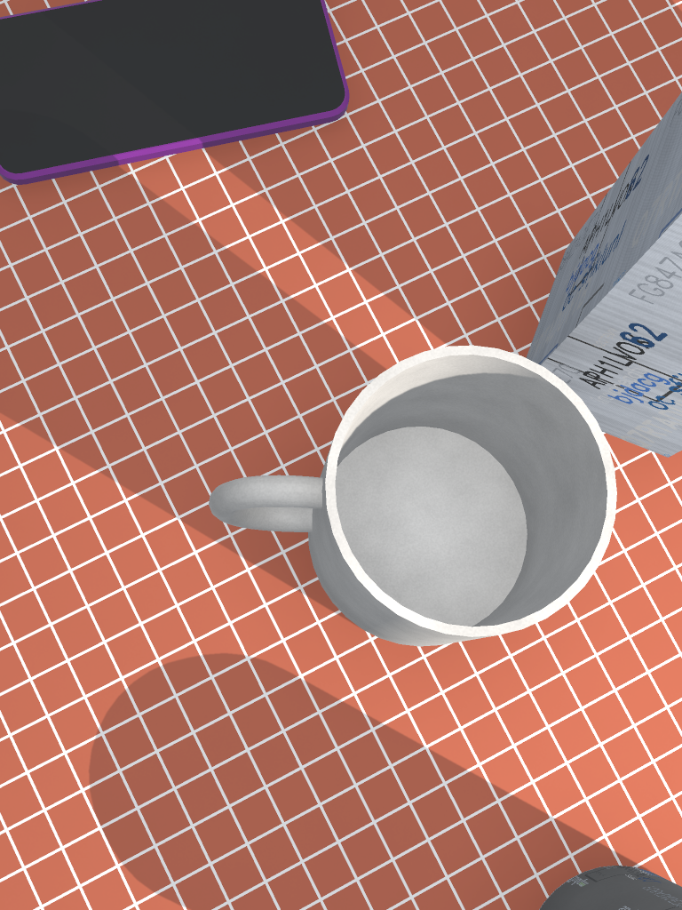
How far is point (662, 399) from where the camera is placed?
42.3 cm

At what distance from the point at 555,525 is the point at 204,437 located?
142 mm

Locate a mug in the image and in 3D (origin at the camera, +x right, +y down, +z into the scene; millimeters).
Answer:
[448,498], at (43, 17, 472)

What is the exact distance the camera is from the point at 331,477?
36.0 cm

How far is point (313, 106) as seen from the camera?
493 millimetres

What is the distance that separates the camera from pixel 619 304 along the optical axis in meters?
0.36

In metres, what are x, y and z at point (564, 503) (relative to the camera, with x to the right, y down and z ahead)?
(0.078, 0.017, 0.415)

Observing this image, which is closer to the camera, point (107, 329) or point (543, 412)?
point (543, 412)

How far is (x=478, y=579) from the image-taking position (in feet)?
1.53

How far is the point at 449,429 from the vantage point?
47.4cm

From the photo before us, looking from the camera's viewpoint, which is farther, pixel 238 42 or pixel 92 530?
pixel 238 42

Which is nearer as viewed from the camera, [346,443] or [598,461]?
[598,461]

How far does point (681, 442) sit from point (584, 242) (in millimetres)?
86

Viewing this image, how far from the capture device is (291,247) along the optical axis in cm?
49.0

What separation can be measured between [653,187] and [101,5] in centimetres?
26.3

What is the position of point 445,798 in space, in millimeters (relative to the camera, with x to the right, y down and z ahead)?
(40, 131, 454)

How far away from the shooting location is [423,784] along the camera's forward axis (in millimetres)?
455

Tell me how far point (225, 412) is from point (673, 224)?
222 mm
